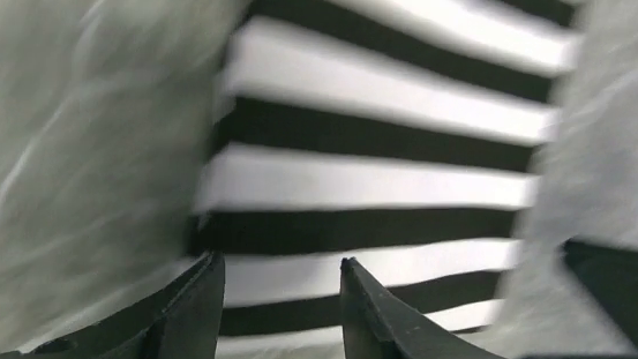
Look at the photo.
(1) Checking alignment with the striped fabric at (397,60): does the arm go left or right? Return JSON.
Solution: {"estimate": "right"}
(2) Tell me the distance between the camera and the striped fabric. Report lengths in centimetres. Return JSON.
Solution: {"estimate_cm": 19.4}
